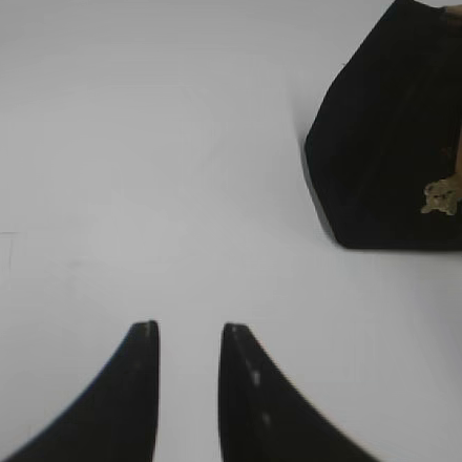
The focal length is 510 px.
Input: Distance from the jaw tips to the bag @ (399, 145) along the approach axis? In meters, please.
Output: About 0.242 meters, forward only.
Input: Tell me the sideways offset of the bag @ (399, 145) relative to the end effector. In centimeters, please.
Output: Just about 14.2 centimeters to the right.
